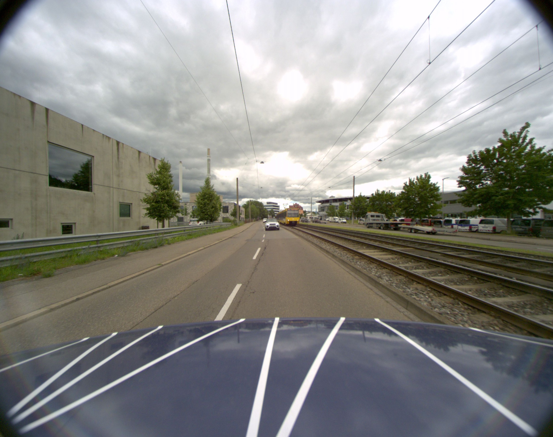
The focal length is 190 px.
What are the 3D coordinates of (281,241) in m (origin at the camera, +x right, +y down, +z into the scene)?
(0.32, 1.62, 14.81)

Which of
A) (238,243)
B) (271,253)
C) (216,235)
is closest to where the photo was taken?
(271,253)

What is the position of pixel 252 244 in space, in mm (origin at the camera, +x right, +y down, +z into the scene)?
(-1808, 1702, 13850)

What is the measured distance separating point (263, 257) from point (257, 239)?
7.83 meters

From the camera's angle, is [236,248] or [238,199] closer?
[236,248]

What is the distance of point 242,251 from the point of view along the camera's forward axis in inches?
411

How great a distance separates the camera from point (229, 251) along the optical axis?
1059cm

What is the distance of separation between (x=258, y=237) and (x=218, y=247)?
5720 millimetres

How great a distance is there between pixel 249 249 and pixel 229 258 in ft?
10.4

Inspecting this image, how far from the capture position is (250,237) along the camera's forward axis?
19273 millimetres

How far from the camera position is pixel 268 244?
12.9m

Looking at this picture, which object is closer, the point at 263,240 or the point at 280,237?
the point at 263,240

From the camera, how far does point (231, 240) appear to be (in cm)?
1629

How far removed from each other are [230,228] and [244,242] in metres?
15.5

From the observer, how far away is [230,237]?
17.8 meters

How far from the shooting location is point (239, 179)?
50.9 metres

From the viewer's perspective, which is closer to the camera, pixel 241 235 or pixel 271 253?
pixel 271 253

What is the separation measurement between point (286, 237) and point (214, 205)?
13196 millimetres

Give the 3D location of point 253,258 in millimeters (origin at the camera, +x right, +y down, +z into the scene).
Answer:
(-1044, 1661, 8511)

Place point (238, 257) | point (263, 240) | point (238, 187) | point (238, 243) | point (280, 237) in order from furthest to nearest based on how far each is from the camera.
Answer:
point (238, 187)
point (280, 237)
point (263, 240)
point (238, 243)
point (238, 257)

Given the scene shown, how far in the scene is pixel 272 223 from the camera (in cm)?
2591

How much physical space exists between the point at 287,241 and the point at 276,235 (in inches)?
244

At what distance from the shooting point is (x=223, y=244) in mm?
14355
